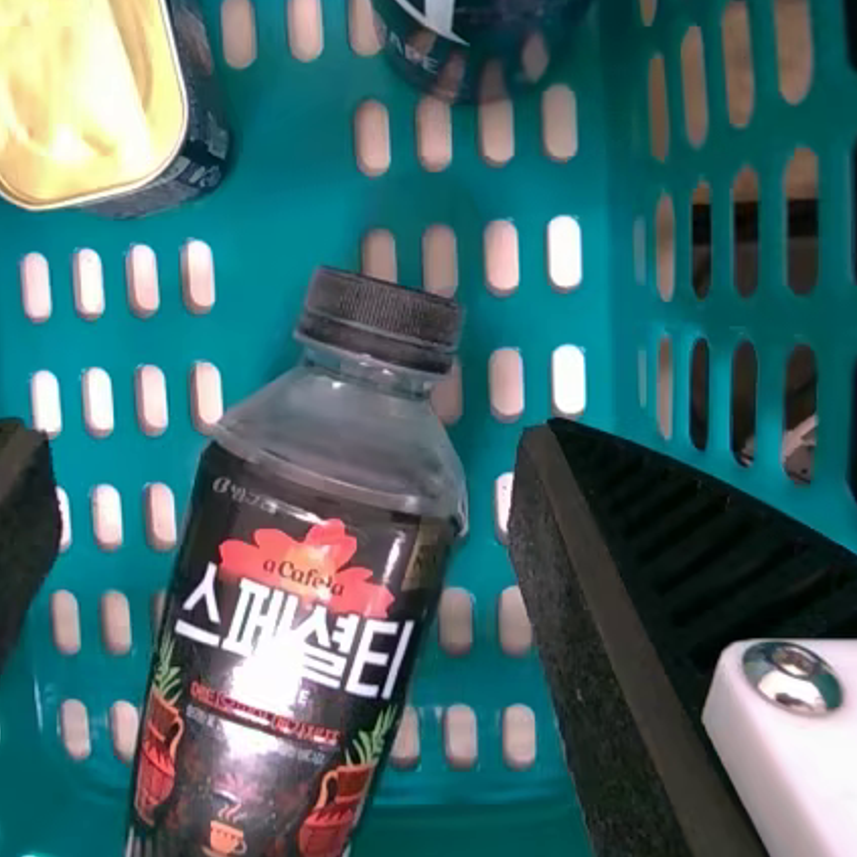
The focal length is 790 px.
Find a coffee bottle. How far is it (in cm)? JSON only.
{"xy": [310, 584], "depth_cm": 17.4}
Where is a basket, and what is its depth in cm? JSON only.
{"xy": [280, 140], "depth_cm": 23.7}
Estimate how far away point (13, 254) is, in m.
0.249
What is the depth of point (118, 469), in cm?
25.3
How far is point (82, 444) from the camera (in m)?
0.253
